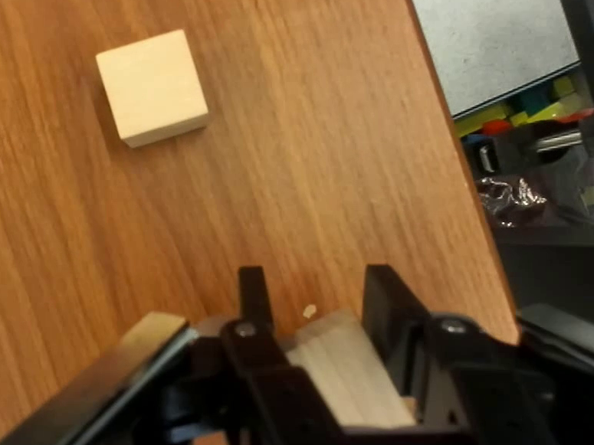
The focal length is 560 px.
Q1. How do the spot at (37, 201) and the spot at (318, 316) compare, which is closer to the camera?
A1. The spot at (318, 316).

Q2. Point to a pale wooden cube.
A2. (150, 86)

